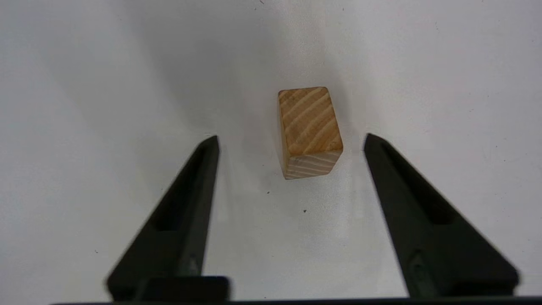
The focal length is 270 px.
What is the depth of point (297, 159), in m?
0.127
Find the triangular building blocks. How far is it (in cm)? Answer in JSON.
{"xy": [309, 134], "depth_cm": 12.7}
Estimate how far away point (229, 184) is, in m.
0.153
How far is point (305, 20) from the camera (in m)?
0.127
